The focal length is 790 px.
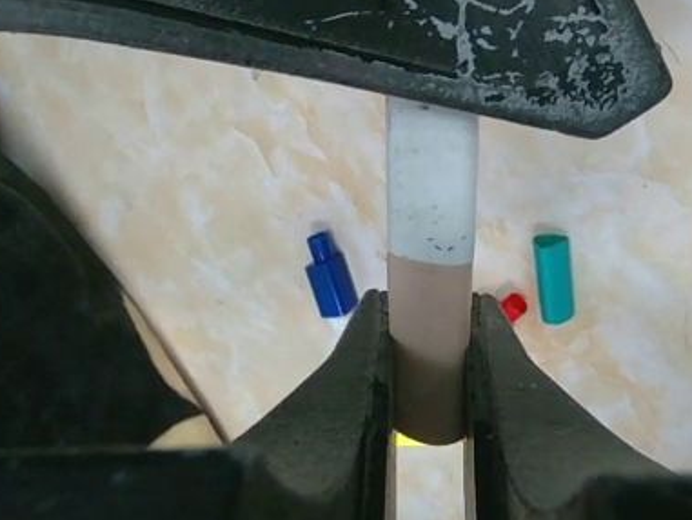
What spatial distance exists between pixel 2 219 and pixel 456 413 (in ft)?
0.995

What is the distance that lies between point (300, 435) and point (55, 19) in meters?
0.051

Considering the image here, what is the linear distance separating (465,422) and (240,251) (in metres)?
0.244

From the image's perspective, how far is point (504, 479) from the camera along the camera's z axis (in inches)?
2.76

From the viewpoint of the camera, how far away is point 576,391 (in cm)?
28.9

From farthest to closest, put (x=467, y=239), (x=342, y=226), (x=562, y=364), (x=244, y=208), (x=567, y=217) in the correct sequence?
1. (x=244, y=208)
2. (x=342, y=226)
3. (x=562, y=364)
4. (x=567, y=217)
5. (x=467, y=239)

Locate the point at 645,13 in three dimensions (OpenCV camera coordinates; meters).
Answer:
(0.089, -0.073, 0.221)

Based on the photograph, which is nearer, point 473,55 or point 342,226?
point 473,55

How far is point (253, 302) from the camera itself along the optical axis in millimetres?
363

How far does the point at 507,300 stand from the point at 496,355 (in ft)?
0.589

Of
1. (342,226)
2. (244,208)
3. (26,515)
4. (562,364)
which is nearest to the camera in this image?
(26,515)

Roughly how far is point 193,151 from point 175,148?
0.035 ft

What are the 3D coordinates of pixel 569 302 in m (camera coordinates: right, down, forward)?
(0.079, 0.015, 0.270)

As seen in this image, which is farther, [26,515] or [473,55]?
[473,55]

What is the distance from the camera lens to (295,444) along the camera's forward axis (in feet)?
0.265

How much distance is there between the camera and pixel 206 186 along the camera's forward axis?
35.0cm

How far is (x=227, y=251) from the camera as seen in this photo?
0.359 meters

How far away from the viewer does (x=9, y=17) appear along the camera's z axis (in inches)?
3.30

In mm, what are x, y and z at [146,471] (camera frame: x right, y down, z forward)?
(-9, 9, 36)

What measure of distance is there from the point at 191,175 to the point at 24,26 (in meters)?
0.269

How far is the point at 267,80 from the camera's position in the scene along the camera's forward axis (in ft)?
1.009

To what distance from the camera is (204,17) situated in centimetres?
8.9
